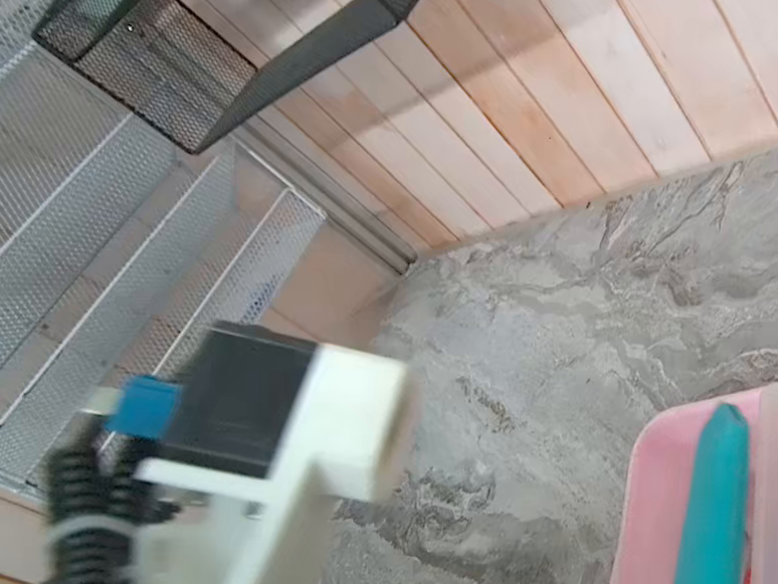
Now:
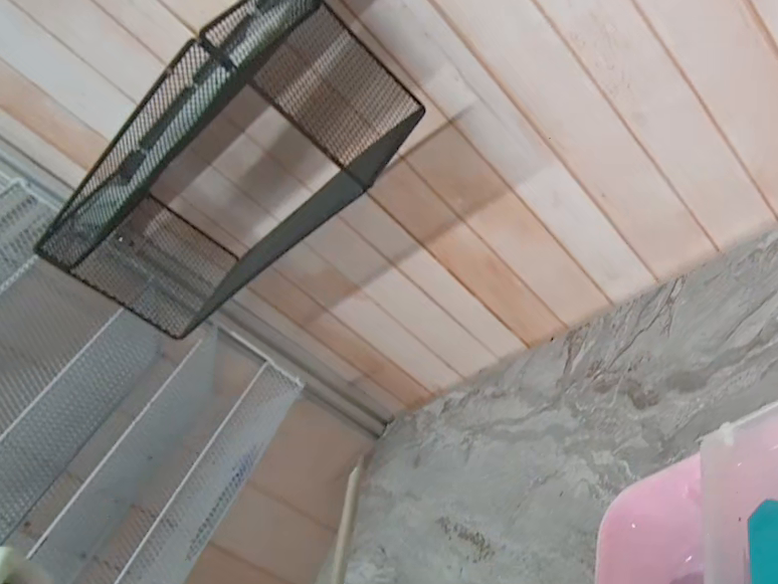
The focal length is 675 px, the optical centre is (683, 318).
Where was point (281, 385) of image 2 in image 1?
[304, 212]
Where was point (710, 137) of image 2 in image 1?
out of view
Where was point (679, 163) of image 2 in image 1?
[757, 30]
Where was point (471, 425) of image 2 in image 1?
[498, 284]
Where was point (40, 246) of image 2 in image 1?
[38, 32]
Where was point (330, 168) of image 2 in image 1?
out of view
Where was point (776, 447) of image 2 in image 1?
out of view
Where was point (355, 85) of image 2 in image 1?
out of view
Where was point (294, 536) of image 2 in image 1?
hidden
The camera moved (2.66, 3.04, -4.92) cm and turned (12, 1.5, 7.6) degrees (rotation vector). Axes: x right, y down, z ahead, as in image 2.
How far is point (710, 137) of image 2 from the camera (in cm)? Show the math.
Match in image 1: out of view, so can't triangulate
Depth: about 59.9 cm
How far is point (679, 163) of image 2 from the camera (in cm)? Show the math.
Match in image 1: (757, 30)
Lens distortion: small, but non-square pixels can throw off triangulation
Depth: about 62.2 cm
